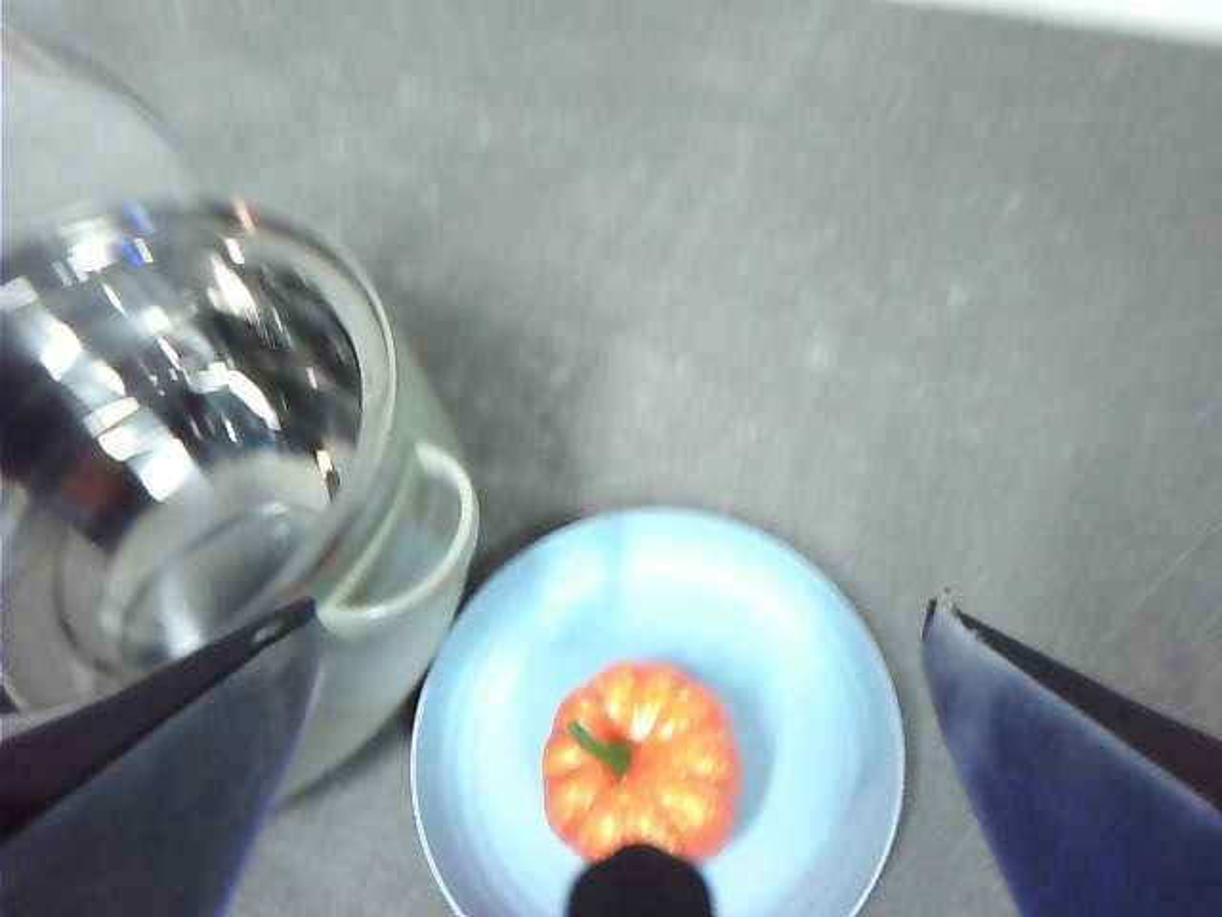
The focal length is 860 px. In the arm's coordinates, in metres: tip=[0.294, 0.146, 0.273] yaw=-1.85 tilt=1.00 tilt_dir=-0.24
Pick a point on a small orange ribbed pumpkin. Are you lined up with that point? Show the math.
Small orange ribbed pumpkin: pixel (640, 763)
Spot straight below the gripper: (653, 890)
Offset right in the image: about -0.003 m
Offset up in the image: about 0.037 m
Image right, in the arm's axes = (cos(yaw), sin(yaw)) = (cos(-1.85), sin(-1.85)) = (-0.276, -0.961)
Image up, in the arm's axes = (-sin(yaw), cos(yaw)) = (0.961, -0.276)
Move = offset right * image right + offset up * image up = -0.003 * (-0.276, -0.961) + 0.037 * (0.961, -0.276) = (0.036, -0.007) m
Target = tip + move = (0.294, 0.146) + (0.036, -0.007) = (0.330, 0.139) m
Distance to move = sqrt(0.036^2 + (-0.007)^2) = 0.037 m
Lined up (within 0.02 m)? 0.037 >= 0.02, so no
